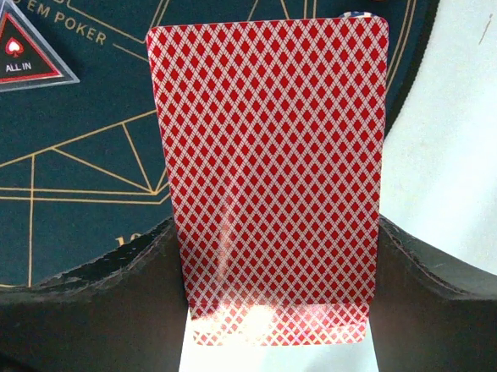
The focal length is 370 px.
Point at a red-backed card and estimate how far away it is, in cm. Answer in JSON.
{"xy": [269, 86], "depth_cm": 9.7}
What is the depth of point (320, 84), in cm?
9.7
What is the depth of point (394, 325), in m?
0.097
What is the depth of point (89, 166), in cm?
28.2
